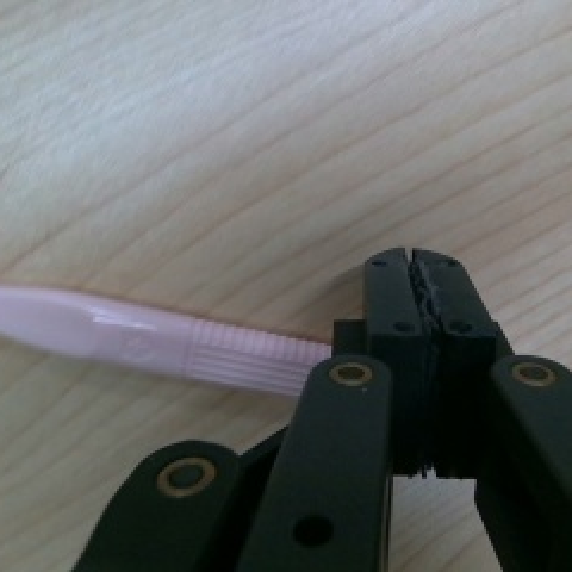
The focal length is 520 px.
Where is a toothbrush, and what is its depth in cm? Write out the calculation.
Pixel: (75, 325)
Endpoints: (81, 355), (93, 297)
Span in the image = √((93 - 81)² + (355 - 297)²) = 59 px
Real span ≈ 1.2 cm
Distance = focal length · real span / span in the image = 520 · 1.2 / 59 = 10.6 cm
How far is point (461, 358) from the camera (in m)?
0.078
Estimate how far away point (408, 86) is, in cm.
10.4
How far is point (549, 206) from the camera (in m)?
0.113
